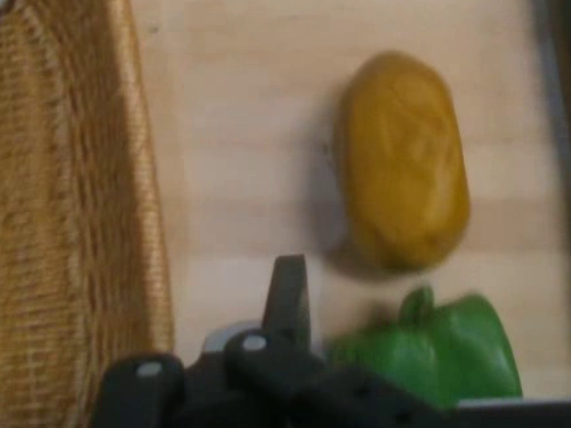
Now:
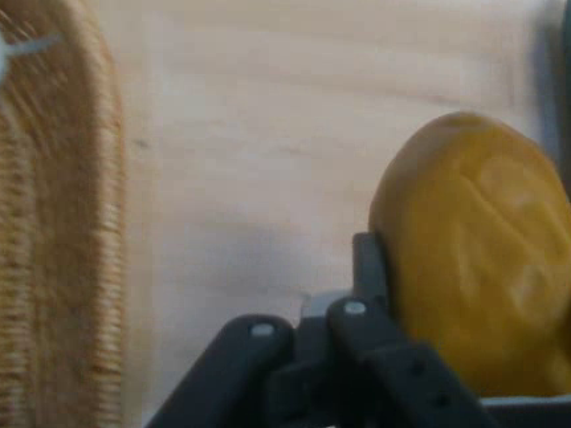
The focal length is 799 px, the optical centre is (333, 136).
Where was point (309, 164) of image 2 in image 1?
[309, 28]
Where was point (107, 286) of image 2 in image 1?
[134, 134]
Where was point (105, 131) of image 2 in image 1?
[110, 2]
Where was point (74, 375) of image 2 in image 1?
[123, 228]
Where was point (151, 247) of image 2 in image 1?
[176, 119]
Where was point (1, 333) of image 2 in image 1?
[56, 207]
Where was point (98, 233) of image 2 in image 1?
[119, 91]
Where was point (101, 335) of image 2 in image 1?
[135, 176]
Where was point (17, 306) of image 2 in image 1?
[66, 182]
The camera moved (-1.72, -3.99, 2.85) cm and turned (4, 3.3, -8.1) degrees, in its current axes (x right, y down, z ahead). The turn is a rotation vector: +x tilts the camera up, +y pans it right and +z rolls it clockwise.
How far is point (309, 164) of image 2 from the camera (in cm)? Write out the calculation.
Match in image 1: (309, 28)
Lens distortion: small
Without the rotation = (309, 28) rotated by (-4, -3.3, 8.1) degrees = (275, 78)
Shift in y = 78 - 164 = -86 px
Pixels from centre = 78 - 136 = -58 px
Depth = (focal length × move down - pixels from centre × move ahead) / shift = (799 × (-3.99) - (-58) × 2.85) / (-86) = (-3188.01 - (-165.3)) / (-86) = -3022.71 / (-86) = 35.1 cm
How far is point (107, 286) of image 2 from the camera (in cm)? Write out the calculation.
Match in image 1: (134, 134)
Lens distortion: small
Without the rotation = (134, 134) rotated by (-4, -3.3, 8.1) degrees = (83, 158)
Shift in y = 158 - 286 = -128 px
Pixels from centre = 158 - 136 = 22 px
Depth = (focal length × move down - pixels from centre × move ahead) / shift = (799 × (-3.99) - 22 × 2.85) / (-128) = (-3188.01 - 62.7) / (-128) = -3250.71 / (-128) = 25.4 cm
